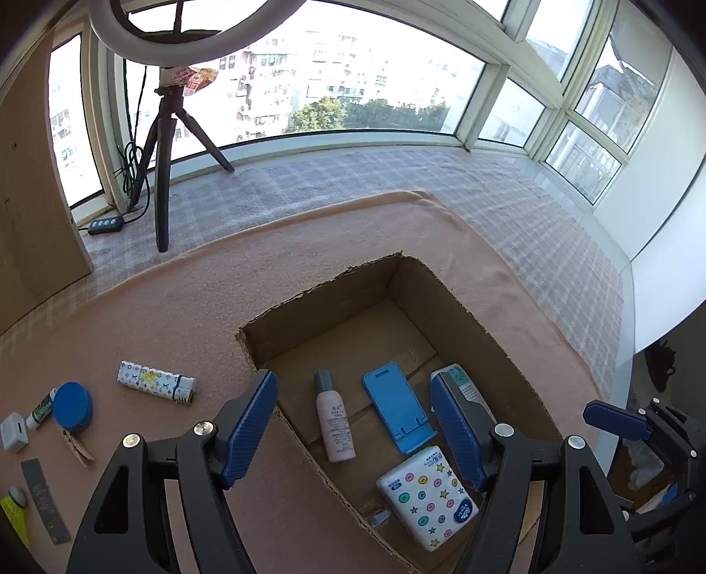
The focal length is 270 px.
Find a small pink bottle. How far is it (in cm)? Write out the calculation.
Pixel: (333, 420)
Endpoints: (318, 419), (346, 412)
Size in pixels = sqrt((346 - 318)^2 + (419 - 412)^2) = 29 px
Actual size: about 2.1 cm
Distance from the camera = focal length * actual size / size in pixels = 270 * 2.1 / 29 = 19.6 cm
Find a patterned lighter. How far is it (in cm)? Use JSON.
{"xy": [157, 382], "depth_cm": 18.0}
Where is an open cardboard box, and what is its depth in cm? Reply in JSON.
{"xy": [318, 305], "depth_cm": 22.0}
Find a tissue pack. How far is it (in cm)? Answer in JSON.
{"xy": [426, 495], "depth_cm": 15.6}
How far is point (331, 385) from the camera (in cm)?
20.5
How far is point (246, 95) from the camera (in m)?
0.340
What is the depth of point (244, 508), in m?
0.153
